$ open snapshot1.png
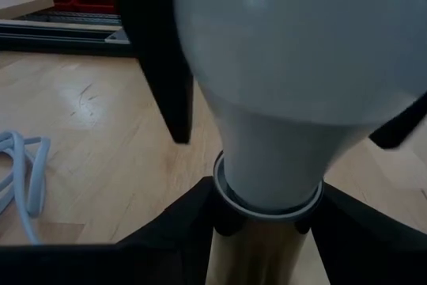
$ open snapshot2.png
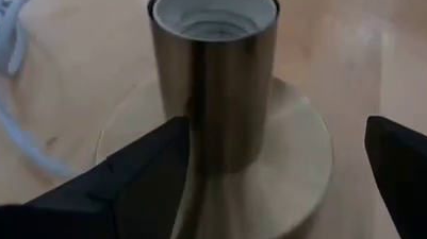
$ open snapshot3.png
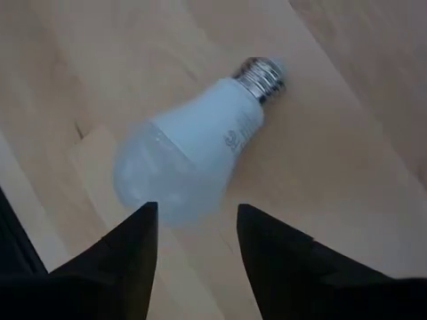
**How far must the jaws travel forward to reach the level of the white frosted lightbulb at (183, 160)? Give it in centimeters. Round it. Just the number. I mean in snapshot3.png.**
2

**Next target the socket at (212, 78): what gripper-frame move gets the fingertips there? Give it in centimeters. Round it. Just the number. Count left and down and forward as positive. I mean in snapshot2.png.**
[2, -2, 0]

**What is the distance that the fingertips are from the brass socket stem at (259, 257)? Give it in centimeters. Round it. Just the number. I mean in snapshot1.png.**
3

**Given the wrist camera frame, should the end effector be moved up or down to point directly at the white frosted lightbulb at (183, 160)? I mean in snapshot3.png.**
up

